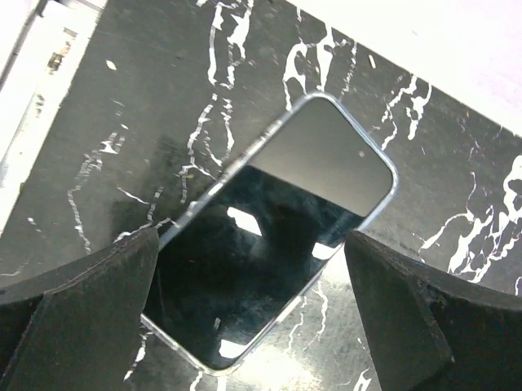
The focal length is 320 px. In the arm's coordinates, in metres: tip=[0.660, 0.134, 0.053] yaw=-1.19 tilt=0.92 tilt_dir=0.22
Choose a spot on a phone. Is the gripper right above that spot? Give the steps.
Phone: pixel (240, 258)
Going straight down, the gripper lands at: (244, 234)
Offset right in the picture: about -0.002 m
Offset up in the picture: about -0.013 m
Picture right, in the arm's axes = (cos(yaw), sin(yaw)) = (cos(-1.19), sin(-1.19)) = (0.372, -0.928)
Picture up, in the arm's axes = (-sin(yaw), cos(yaw)) = (0.928, 0.372)
Move = offset right * picture right + offset up * picture up = -0.002 * (0.372, -0.928) + (-0.013) * (0.928, 0.372) = (-0.013, -0.003) m
New position = tip + move = (0.660, 0.134) + (-0.013, -0.003) = (0.647, 0.131) m
Distance to move = sqrt((-0.013)^2 + (-0.003)^2) = 0.013 m
Lined up (within 0.02 m)? 0.013 < 0.02, so yes
